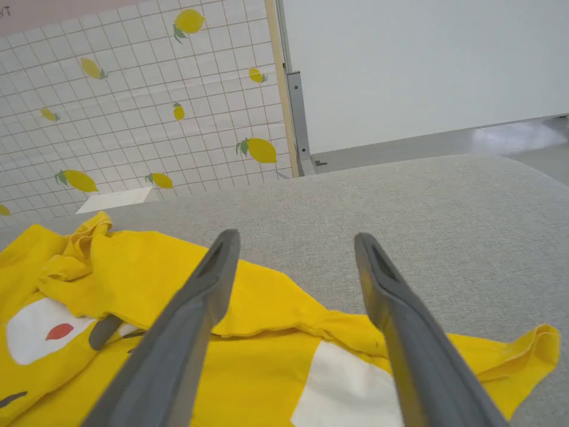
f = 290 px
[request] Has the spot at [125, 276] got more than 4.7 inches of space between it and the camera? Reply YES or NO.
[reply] YES.
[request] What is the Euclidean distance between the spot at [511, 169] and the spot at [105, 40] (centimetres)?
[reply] Approximately 87.0 centimetres.
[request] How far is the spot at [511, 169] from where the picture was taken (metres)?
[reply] Approximately 0.365 metres.
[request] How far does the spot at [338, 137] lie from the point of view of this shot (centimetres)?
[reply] Approximately 104.5 centimetres.
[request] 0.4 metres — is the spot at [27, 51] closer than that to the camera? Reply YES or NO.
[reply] NO.
